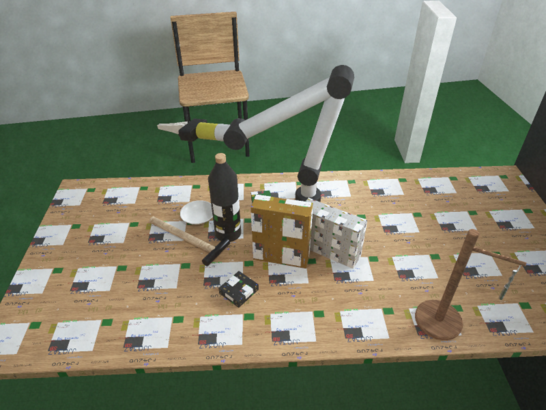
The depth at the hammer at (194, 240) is 144 centimetres.
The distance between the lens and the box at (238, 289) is 128 centimetres.
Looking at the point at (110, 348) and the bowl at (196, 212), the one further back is the bowl at (196, 212).
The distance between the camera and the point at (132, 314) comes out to 125 centimetres.
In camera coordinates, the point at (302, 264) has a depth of 137 centimetres.
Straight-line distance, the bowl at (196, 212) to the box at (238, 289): 39 centimetres.
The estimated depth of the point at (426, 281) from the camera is 134 centimetres.
